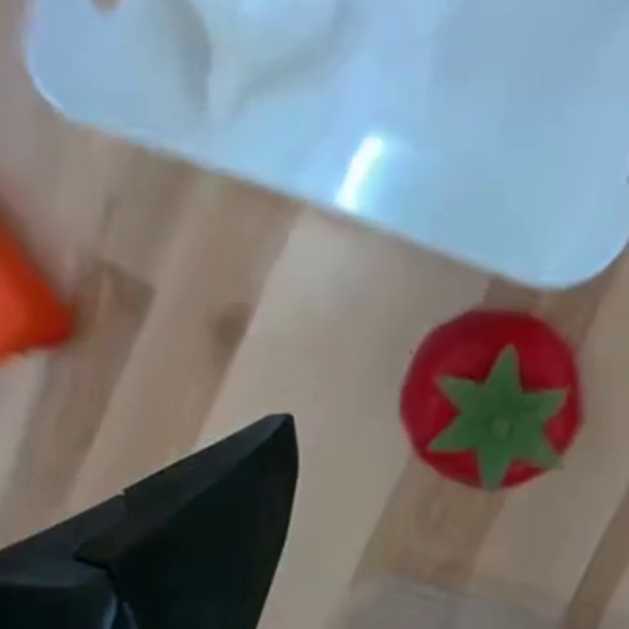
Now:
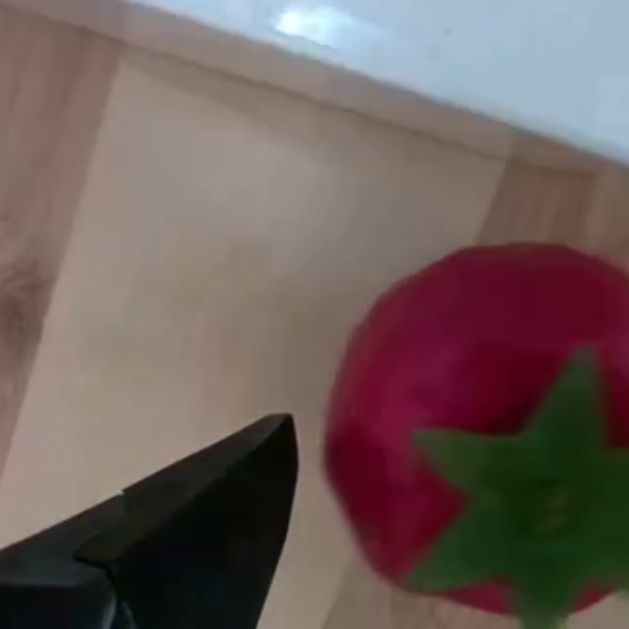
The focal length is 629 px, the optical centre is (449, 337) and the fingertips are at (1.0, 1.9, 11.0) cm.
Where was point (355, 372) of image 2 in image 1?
[417, 367]
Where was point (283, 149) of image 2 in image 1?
[375, 262]
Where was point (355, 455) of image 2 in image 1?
[414, 404]
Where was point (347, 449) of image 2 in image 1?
[411, 402]
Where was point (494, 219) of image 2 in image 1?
[488, 299]
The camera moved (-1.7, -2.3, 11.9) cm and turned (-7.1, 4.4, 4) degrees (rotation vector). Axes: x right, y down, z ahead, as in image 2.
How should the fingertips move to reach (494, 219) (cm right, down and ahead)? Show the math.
Match in image 1: (488, 299)
Lens distortion: small
With the camera's turn undone = (488, 299) rotated by (7.1, -4.4, -4) degrees = (434, 219)
Disparity in x = 434 − 494 = -60 px
Pixels from centre = 434 − 449 = -15 px
Depth = (focal length × move right − pixels from centre × move ahead) / disparity = (629 × (-1.7) − (-15) × 11.9) / (-60) = (-1069.3 − (-178.5)) / (-60) = -890.8 / (-60) = 14.8 cm
Right of the camera = (x − centre x) × depth / focal length = (494 − 449) × 14.8 / 629 = 1.1 cm
Down from the camera = (y − centre y) × depth / focal length = (219 − 337) × 14.8 / 629 = -2.8 cm
From the fingertips = (right, down, depth) − fingertips = (1.1, -2.8, 14.8) − (1.0, 1.9, 11.0) = (0.1, -4.7, 3.8) cm
Is that point where the fingertips would close? no
